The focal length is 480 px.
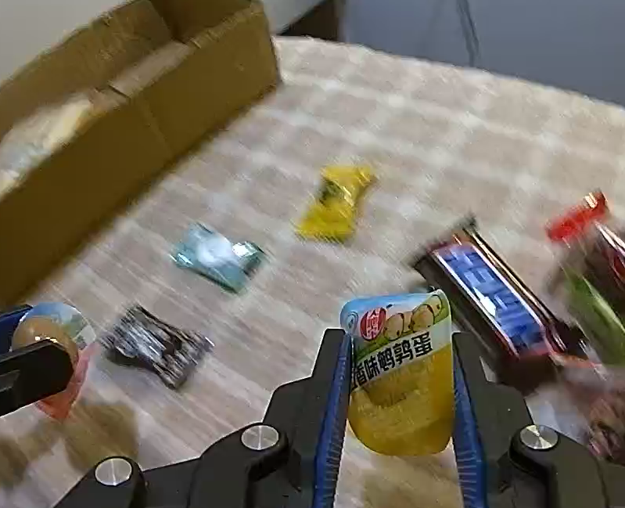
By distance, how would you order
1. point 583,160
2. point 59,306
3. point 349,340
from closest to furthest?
point 349,340
point 59,306
point 583,160

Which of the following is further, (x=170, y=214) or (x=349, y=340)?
(x=170, y=214)

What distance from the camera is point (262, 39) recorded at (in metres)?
0.291

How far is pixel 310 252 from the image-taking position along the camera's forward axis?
23.1 cm

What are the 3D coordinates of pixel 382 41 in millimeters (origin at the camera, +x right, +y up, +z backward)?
(114, 373, -781)

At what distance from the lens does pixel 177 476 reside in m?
0.078

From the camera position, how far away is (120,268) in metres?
0.252

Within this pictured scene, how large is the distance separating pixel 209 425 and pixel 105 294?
0.325ft

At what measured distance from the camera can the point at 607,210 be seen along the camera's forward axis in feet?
0.645

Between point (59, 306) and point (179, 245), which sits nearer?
point (59, 306)

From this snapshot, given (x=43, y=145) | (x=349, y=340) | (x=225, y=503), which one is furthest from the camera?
(x=43, y=145)

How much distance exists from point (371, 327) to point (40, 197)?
0.207m

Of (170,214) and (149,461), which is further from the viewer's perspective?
(170,214)

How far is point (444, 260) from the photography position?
18.9 cm

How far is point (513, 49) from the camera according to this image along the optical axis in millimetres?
636

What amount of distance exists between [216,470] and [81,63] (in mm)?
391

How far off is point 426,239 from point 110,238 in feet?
0.591

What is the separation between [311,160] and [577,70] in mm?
550

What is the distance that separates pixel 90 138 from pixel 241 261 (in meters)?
0.109

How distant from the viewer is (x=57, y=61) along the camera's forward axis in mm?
343

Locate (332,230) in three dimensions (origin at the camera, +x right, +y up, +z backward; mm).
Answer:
(9, 11, -232)

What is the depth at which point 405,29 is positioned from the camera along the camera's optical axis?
73.2 cm

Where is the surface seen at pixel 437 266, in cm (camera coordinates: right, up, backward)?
(5.0, -0.5, -19.0)
